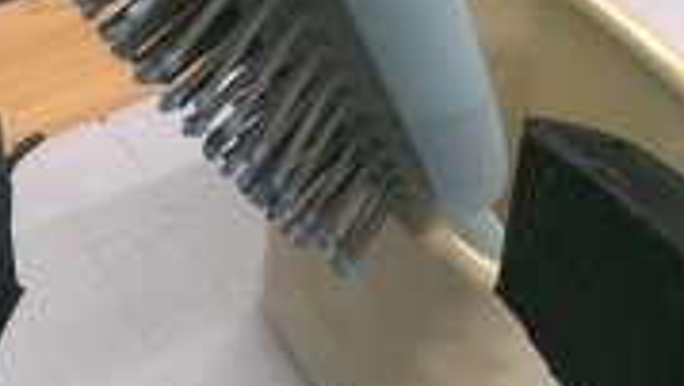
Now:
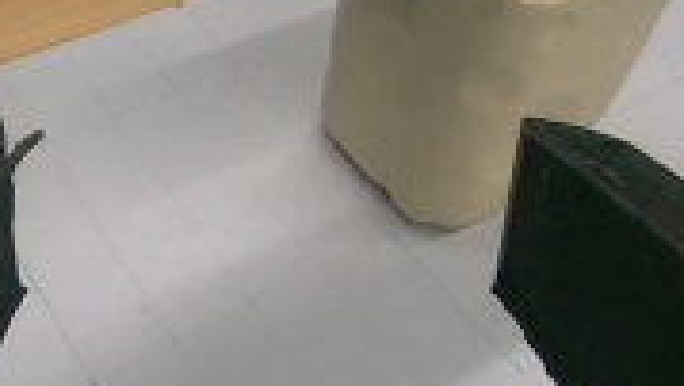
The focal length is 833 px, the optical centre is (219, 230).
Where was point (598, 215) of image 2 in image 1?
on the gripper
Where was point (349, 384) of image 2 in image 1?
out of view
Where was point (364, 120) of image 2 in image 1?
[307, 330]
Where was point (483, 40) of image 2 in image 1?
[446, 315]
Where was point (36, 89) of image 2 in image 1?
out of view
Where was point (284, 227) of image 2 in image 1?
out of view
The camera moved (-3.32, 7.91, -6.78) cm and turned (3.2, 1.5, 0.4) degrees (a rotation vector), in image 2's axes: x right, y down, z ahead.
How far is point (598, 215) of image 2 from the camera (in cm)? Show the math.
Match in image 1: it moves with the camera, so can't triangulate
Depth ~ 9.1 cm
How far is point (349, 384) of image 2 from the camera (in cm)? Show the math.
Match in image 1: out of view, so can't triangulate
Depth ~ 26.8 cm
